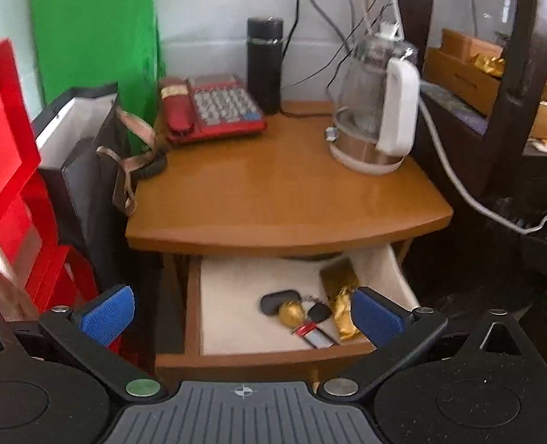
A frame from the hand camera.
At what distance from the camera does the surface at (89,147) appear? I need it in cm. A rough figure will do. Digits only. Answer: 31
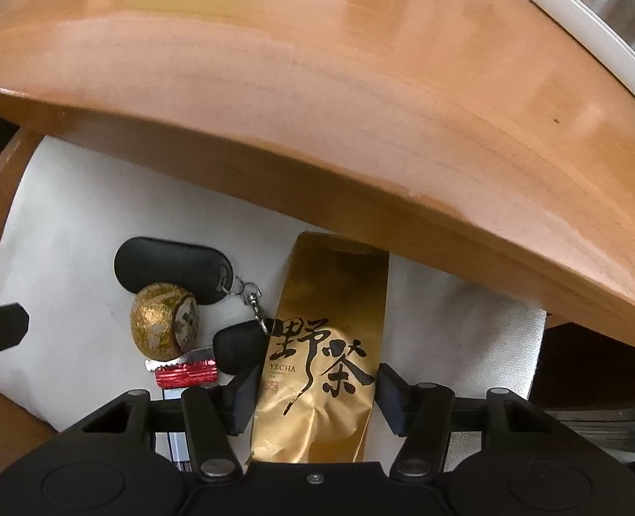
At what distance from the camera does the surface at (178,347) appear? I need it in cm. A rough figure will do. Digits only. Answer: 15
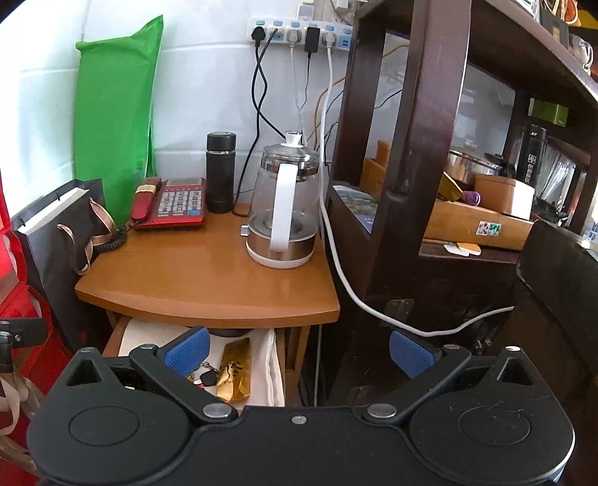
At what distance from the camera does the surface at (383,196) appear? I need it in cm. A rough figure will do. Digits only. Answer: 36
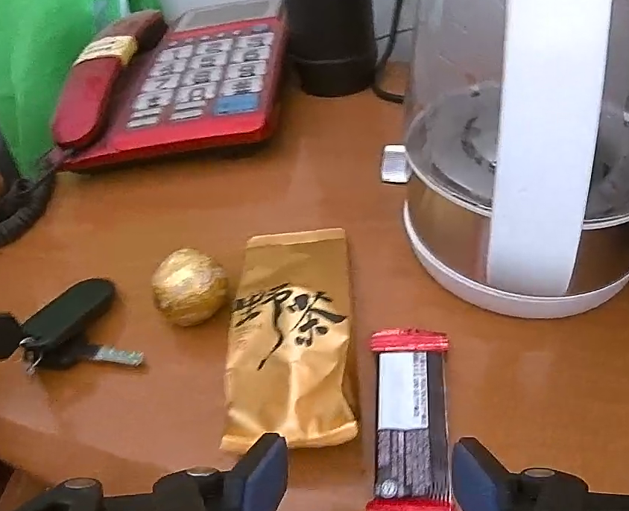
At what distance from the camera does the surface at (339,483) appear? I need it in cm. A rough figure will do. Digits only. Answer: 21
